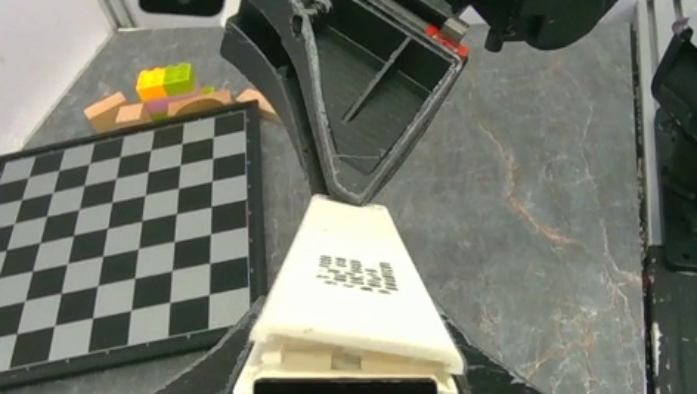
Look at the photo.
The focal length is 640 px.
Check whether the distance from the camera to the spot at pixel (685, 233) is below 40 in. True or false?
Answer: true
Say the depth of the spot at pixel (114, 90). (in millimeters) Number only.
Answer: 843
